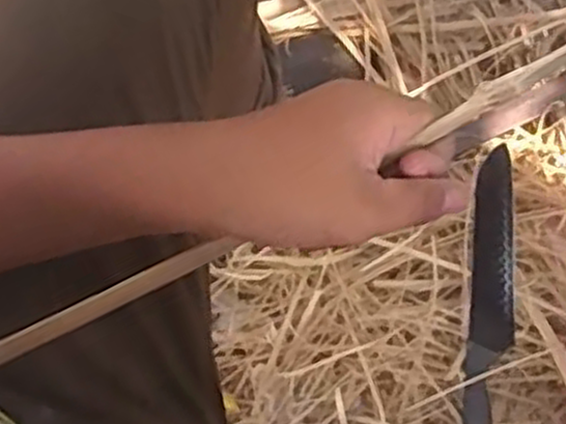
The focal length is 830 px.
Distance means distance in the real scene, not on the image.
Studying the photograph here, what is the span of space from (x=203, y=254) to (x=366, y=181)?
0.09 meters

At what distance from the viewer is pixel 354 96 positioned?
357mm

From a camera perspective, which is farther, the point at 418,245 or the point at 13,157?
the point at 418,245

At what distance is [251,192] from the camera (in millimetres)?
350

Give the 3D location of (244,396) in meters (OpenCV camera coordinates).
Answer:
(-0.036, 0.174, 0.796)

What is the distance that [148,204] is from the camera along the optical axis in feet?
1.17

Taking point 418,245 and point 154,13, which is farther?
point 418,245

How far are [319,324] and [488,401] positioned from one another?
0.18m

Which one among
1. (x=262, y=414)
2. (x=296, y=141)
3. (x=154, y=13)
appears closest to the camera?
(x=296, y=141)

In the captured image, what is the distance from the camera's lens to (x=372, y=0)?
0.91 m

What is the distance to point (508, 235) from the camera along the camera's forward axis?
0.78 meters

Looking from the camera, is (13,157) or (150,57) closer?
(13,157)

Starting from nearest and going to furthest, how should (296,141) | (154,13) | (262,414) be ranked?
(296,141)
(154,13)
(262,414)

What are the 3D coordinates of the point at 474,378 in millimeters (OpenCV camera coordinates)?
(181, 158, 777)

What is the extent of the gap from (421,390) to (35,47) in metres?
0.51

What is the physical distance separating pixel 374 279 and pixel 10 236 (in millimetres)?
471

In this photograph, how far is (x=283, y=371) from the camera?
792 millimetres

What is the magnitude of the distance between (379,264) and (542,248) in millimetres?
159

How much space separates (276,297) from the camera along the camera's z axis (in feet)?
2.69

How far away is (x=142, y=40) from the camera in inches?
17.38

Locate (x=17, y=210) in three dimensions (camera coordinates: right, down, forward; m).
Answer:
(-0.118, -0.001, 0.381)

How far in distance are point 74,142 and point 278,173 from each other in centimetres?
9.3

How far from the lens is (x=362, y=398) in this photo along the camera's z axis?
80.1 cm
